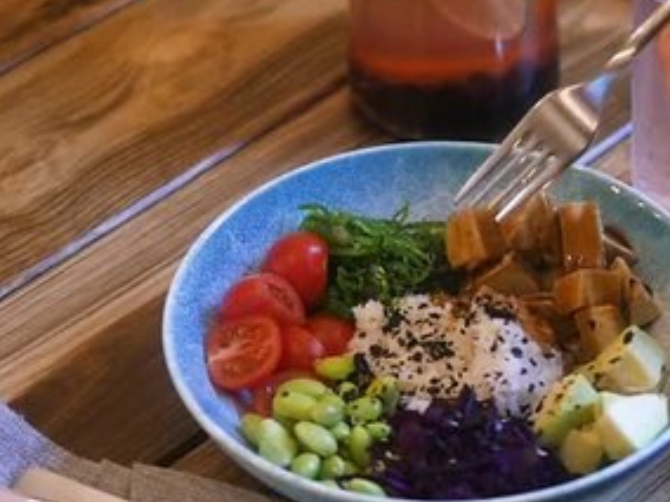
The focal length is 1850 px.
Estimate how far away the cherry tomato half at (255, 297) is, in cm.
92.7
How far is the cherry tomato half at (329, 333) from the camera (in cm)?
93.3
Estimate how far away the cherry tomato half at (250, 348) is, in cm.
90.3
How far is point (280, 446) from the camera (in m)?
0.84
